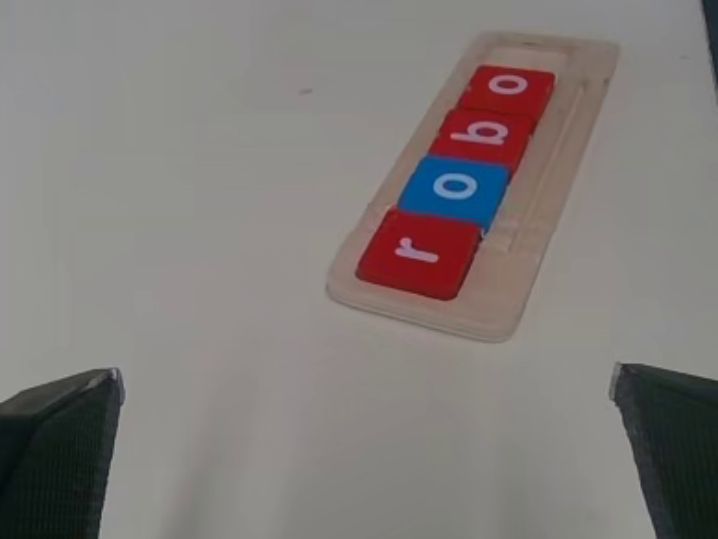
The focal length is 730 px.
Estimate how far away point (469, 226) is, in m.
0.215
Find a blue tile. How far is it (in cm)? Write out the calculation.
Position in the image: (445, 187)
Edge pixels: (413, 177), (500, 200)
Apparent size = √((500 - 413)² + (200 - 177)²) = 90 px
Real size ≈ 2.9 cm
Depth = focal length × real size / apparent size = 730 × 2.9 / 90 = 23.5 cm
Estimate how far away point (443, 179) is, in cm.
23.1
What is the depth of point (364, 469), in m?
0.174
